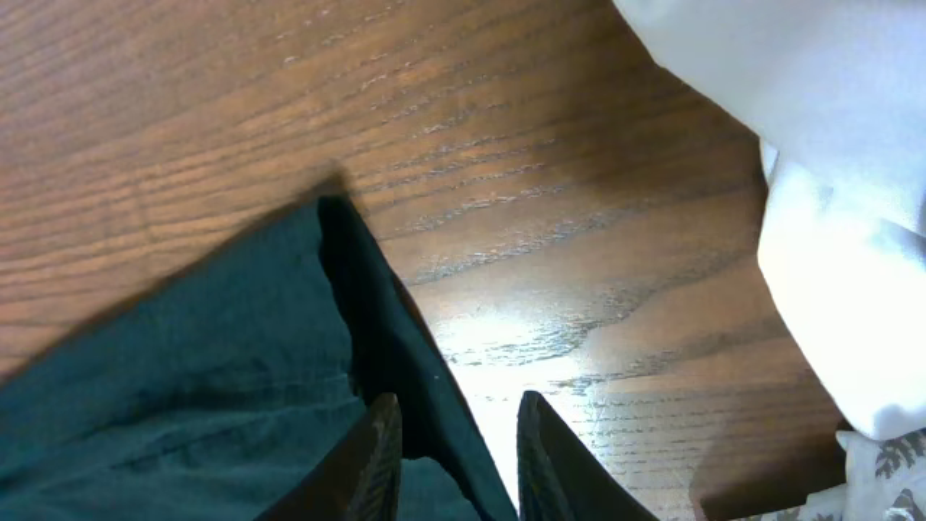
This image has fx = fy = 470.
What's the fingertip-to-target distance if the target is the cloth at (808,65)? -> approx. 10.1 centimetres
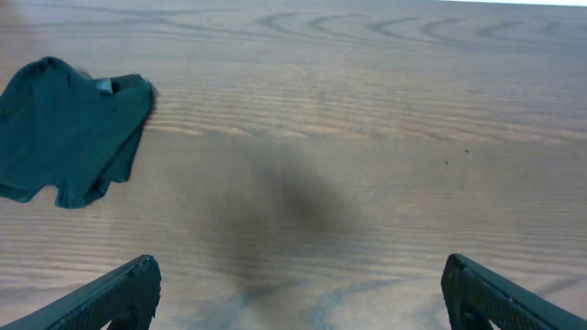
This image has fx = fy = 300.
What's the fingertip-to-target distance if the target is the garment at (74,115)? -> approx. 39.2 centimetres
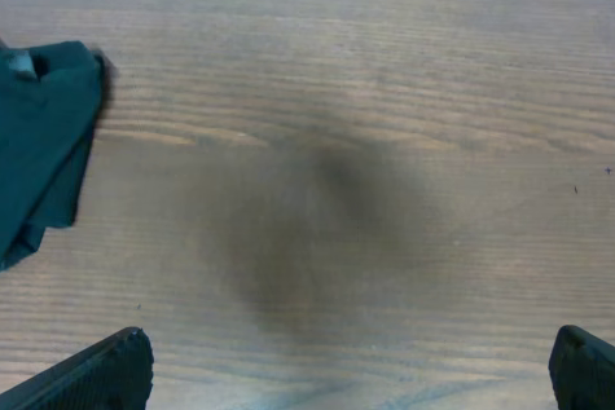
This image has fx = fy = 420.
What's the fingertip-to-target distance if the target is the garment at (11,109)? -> approx. 35.1 centimetres
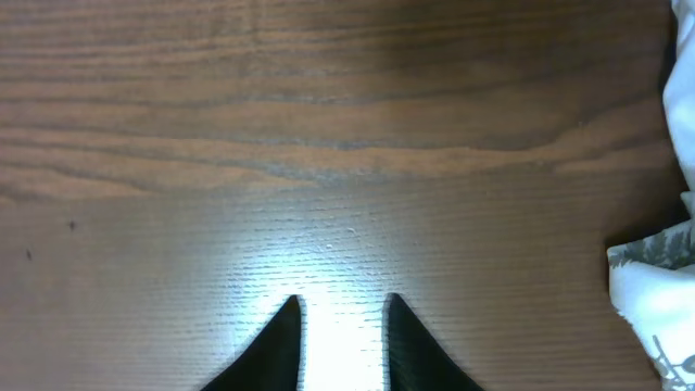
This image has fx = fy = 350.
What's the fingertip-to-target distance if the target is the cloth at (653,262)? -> approx. 19.5 centimetres
